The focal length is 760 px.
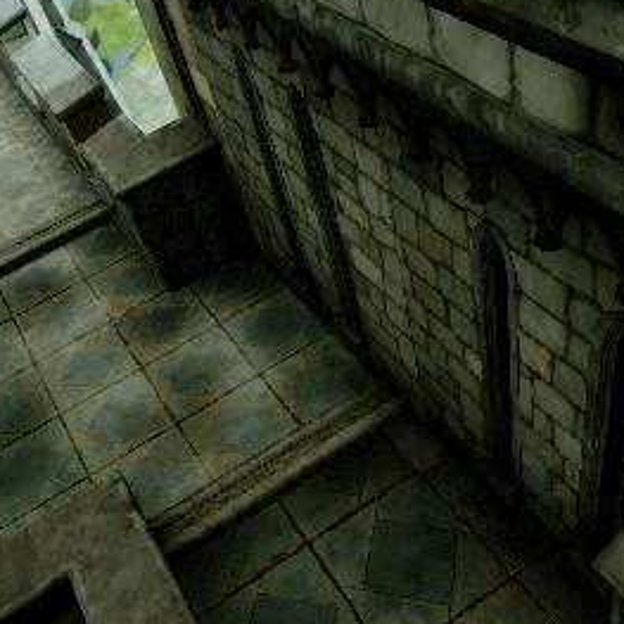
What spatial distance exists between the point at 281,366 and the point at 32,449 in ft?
9.02

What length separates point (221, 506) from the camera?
6.88 m

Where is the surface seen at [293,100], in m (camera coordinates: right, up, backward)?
(-0.13, 1.55, -5.90)

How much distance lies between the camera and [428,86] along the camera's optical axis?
3578mm

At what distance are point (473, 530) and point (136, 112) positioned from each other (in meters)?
30.6

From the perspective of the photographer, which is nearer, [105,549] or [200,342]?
[105,549]

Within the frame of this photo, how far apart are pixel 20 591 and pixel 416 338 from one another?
12.5 feet

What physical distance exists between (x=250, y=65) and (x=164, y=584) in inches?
165

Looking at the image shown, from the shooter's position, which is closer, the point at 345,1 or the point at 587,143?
the point at 587,143

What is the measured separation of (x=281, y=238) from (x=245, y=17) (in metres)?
2.84

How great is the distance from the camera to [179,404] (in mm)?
7936

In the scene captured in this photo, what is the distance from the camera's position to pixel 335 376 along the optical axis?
25.4 ft

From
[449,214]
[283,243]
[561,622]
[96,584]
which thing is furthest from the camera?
[283,243]

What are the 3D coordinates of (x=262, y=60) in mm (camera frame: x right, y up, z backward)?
(-370, 1892, -6063)

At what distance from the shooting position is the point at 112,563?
6.03 metres

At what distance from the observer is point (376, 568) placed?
6.20m

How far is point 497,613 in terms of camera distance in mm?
5703

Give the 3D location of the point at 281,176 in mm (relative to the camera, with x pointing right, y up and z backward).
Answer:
(-268, 1191, -7091)

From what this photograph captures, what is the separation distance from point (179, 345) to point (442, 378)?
3585mm

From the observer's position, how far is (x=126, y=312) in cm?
919

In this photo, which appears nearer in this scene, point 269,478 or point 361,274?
point 361,274

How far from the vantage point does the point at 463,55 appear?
128 inches

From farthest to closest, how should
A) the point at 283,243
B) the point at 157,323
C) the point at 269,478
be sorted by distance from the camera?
the point at 157,323 > the point at 283,243 > the point at 269,478
